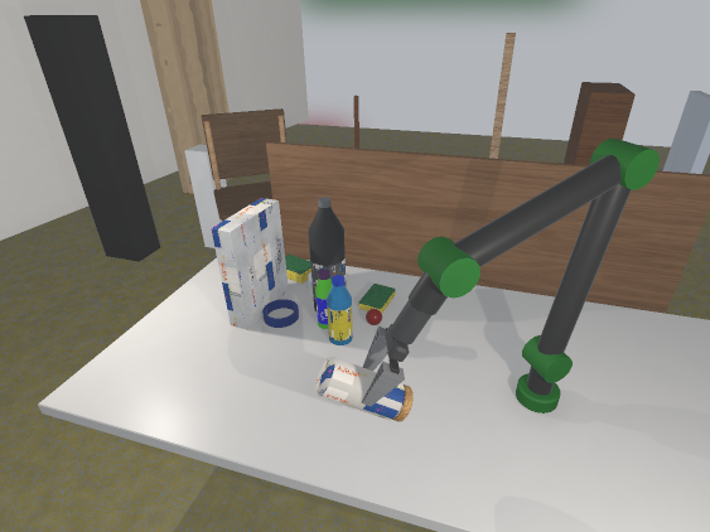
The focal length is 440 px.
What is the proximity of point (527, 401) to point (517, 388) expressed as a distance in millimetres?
33

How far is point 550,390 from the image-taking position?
0.850m

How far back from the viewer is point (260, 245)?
3.552 feet

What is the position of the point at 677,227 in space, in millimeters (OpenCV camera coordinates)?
(1014, -120, 1342)

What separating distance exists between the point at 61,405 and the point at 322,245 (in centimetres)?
63.5

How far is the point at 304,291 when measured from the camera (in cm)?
125.0

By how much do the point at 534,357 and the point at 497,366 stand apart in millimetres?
159

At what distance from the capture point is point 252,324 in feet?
3.673

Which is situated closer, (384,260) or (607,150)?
(607,150)

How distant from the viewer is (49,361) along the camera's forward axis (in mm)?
1909

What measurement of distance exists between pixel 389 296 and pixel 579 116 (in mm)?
1468

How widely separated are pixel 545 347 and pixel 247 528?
1.016m

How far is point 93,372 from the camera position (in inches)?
38.89

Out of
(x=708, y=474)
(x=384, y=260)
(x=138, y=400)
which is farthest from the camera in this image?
(x=384, y=260)

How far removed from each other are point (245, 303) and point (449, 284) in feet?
2.074

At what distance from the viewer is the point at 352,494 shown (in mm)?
726

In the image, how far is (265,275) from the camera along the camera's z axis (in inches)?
44.51

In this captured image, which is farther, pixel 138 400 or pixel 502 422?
pixel 138 400

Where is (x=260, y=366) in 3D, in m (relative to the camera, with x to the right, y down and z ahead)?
(-0.213, 0.227, 0.993)

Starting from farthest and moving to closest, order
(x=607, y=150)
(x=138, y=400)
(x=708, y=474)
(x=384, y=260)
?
1. (x=384, y=260)
2. (x=138, y=400)
3. (x=708, y=474)
4. (x=607, y=150)

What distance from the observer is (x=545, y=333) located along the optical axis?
0.803 metres

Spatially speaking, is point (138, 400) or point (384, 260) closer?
point (138, 400)

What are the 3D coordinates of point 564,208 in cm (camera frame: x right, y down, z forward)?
(30.0, -8.2, 61.6)
